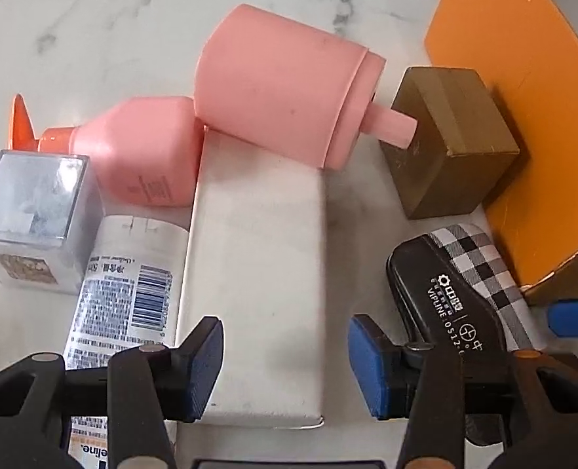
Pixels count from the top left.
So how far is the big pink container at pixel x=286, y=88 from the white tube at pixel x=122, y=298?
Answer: 10.7cm
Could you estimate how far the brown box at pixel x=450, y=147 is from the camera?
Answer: 21.0cm
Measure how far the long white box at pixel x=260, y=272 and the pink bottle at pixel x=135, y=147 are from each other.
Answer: 7.6cm
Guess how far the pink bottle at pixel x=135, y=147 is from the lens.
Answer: 20.3cm
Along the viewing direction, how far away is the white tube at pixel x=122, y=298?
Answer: 18.8cm
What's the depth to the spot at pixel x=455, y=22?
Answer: 28.9cm
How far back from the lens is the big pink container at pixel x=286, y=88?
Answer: 19.2cm
